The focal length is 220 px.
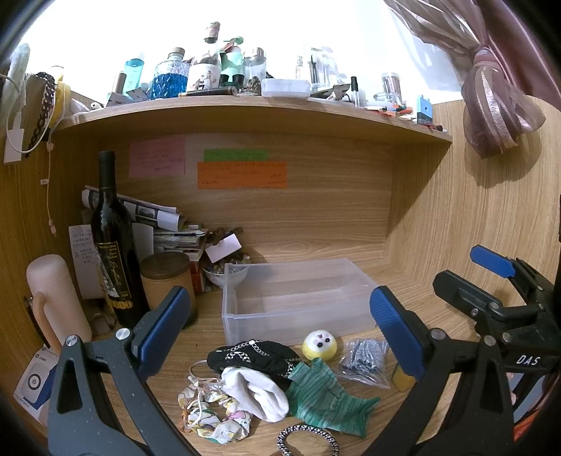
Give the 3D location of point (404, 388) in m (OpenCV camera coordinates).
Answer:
(0.161, 0.209, 0.185)

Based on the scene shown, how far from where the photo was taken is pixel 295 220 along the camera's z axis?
526 millimetres

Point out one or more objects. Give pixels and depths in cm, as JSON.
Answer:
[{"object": "white cloth", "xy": [259, 389], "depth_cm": 16.7}, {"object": "round wooden-lidded canister", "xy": [164, 284], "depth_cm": 27.4}]

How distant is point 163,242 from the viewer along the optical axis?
349 millimetres

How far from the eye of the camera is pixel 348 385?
0.212m

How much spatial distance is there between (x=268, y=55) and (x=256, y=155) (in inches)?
9.98

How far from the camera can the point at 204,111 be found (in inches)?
10.16

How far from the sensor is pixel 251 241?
0.516 meters

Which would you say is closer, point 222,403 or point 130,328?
point 222,403

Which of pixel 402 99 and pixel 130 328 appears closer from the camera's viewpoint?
pixel 130 328

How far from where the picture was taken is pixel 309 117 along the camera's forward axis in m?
0.304

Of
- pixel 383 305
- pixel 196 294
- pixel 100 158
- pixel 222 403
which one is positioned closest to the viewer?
pixel 383 305

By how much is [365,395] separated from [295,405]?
0.101 meters

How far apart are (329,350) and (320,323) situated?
0.149 feet

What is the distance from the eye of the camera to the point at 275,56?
0.387 metres

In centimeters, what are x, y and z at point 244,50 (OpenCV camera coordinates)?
(-6.8, -34.8, 31.4)

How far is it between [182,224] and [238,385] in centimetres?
32.4

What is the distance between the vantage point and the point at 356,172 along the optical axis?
20.76 inches
